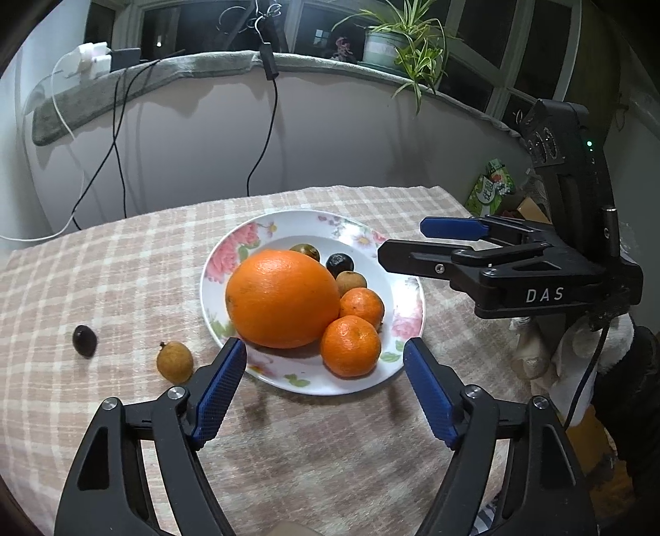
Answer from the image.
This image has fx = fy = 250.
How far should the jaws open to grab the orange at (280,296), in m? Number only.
0.071
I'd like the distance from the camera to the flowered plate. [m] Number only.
0.150
